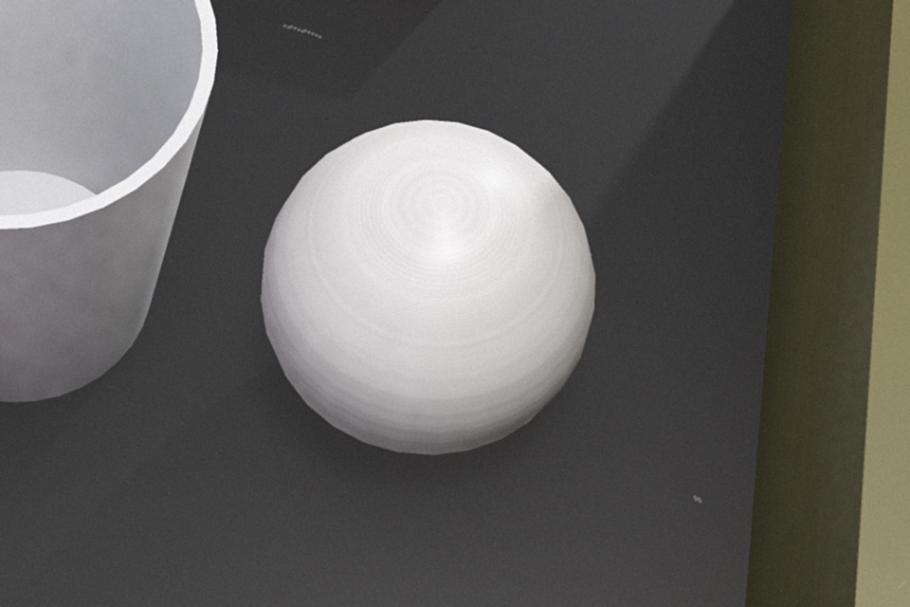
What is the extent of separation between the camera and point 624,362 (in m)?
0.85

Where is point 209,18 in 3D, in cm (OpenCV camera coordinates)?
(-5.1, -6.0, 76.4)

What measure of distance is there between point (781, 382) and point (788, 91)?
0.10 meters

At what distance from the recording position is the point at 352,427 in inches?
31.43

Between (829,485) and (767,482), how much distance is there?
0.11m

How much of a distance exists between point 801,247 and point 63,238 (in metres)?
0.17

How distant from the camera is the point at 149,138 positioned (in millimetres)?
818

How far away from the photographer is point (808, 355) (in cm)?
76.2

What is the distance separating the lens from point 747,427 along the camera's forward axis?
843 mm

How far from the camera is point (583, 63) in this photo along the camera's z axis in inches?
34.93

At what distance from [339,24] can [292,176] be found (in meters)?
0.04

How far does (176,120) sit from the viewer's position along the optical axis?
31.22 inches

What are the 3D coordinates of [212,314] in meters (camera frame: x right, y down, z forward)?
(-0.056, 0.003, 0.846)

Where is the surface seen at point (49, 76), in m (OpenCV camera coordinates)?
(-0.092, -0.051, 0.828)

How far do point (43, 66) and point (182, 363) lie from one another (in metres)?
0.07

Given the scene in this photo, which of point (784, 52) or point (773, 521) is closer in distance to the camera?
point (773, 521)

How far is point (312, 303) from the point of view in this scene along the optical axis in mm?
784

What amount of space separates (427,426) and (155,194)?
0.08 meters

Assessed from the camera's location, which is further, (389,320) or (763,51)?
(763,51)

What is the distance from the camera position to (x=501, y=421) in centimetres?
79.6
